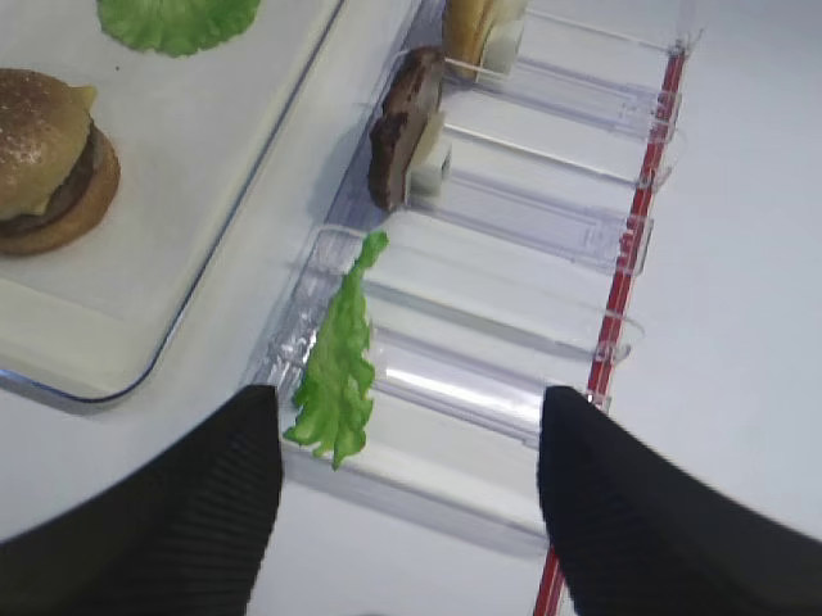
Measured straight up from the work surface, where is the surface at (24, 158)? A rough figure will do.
Its height is 3 in.
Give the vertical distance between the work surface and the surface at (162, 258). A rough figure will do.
Its height is 0 in.
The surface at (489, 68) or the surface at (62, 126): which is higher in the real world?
It's the surface at (62, 126).
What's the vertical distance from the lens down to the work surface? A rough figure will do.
It's 13 in up.
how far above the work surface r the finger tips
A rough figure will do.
The drop is 9 in.
